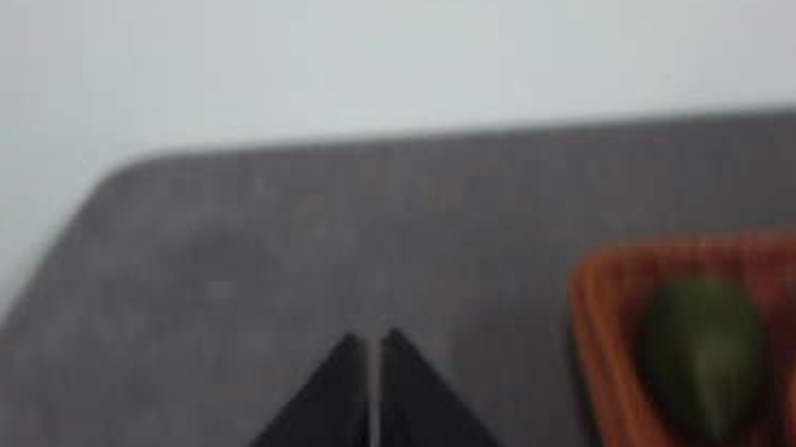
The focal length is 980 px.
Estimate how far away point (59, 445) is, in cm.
48.9
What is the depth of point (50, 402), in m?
0.52
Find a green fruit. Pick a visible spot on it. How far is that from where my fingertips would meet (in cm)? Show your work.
Where the fingertips would meet: at (383, 362), depth ≈ 12.3 cm
Green fruit: at (701, 340), depth ≈ 41.5 cm
Forward = object depth - fingertip depth = 41.5 - 12.3 = 29.2 cm
Right of the fingertips ≈ 13.6 cm
Down from the fingertips ≈ 6.1 cm
Distance = sqrt(forward^2 + right^2 + down^2) = sqrt(29.2^2 + 13.6^2 + 6.1^2) = 32.8 cm
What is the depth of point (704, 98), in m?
0.77
